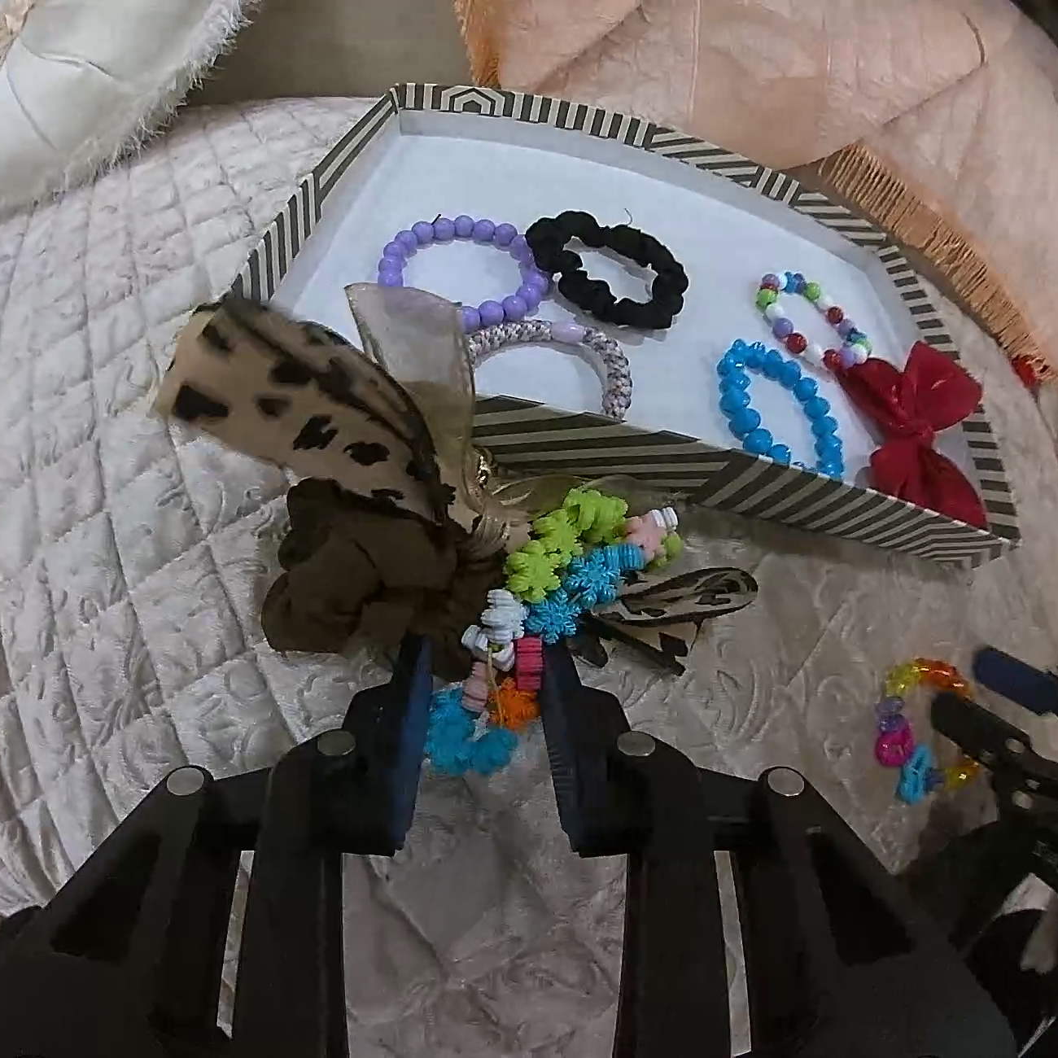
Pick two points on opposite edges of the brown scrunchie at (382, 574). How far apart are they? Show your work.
Real size ≈ 4.8 cm
Edge pixels: (279, 559), (484, 605)
Size in the image = √((484 - 279)² + (605 - 559)²) = 210 px
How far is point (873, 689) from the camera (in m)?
0.132
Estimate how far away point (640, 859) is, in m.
0.055
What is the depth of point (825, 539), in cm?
15.3
